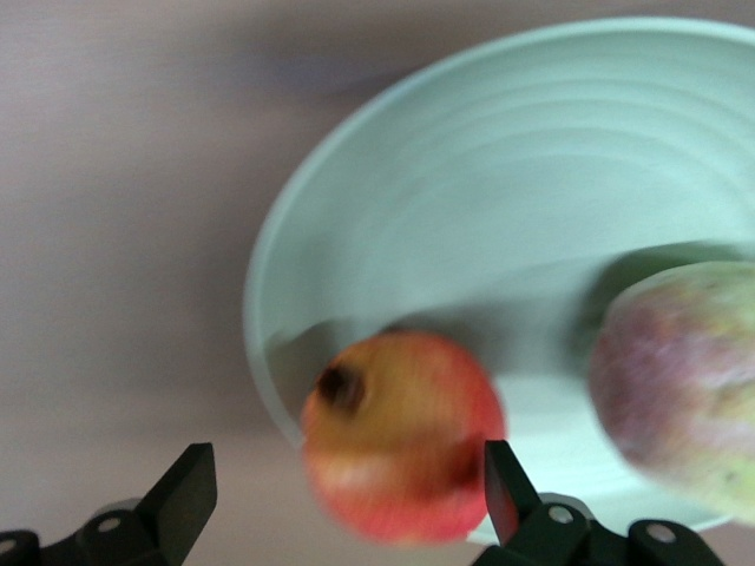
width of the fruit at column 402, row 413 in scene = 7 centimeters
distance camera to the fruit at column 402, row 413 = 15 centimeters
